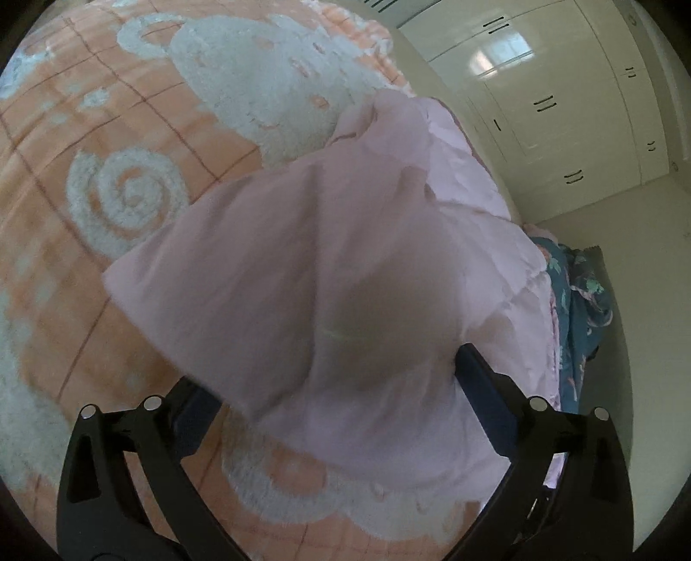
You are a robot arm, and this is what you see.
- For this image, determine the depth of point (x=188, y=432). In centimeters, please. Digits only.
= 6.0
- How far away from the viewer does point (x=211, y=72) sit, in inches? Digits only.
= 5.3
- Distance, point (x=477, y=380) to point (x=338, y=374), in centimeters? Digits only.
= 5.4
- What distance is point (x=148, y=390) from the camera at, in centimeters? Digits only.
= 8.3
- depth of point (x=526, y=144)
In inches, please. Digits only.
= 71.0
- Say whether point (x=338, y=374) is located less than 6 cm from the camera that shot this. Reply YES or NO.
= NO
